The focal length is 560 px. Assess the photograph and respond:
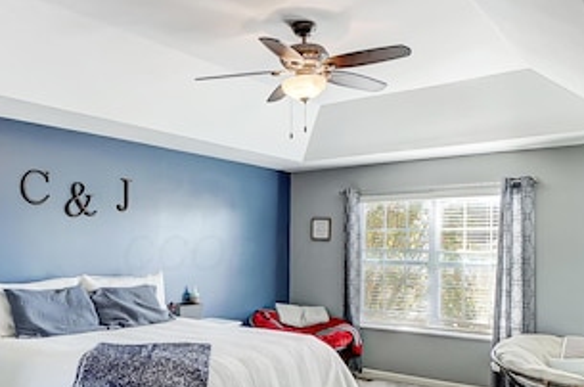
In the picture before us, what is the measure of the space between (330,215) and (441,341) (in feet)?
6.31

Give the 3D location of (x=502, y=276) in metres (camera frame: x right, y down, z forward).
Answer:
(1.99, 0.82, 5.49)

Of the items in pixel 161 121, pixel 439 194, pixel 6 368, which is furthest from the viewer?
pixel 439 194

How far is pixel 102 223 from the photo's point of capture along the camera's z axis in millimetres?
4894

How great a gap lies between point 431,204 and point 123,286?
3349mm

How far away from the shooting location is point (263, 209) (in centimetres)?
676

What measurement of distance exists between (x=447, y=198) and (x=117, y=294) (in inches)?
138

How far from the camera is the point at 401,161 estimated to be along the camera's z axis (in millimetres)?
6242

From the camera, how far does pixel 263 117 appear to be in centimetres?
552

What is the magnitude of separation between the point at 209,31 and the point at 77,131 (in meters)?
1.76

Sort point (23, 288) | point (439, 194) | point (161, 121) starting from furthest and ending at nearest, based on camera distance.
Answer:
point (439, 194) > point (161, 121) > point (23, 288)

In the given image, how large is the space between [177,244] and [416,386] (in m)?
2.88

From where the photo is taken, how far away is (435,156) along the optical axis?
5932 mm

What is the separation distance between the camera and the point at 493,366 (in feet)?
17.5

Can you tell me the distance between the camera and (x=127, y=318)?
4274 millimetres

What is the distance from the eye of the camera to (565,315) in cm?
526

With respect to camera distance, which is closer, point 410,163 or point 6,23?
point 6,23

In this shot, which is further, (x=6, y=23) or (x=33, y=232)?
(x=33, y=232)

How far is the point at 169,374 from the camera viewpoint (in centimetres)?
276

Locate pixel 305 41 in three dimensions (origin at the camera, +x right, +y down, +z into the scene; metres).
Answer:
(0.07, -0.91, 3.56)

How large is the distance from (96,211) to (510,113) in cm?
361

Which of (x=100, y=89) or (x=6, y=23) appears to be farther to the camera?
(x=100, y=89)

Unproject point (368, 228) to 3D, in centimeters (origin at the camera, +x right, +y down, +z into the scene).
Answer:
(86, 43, 655)
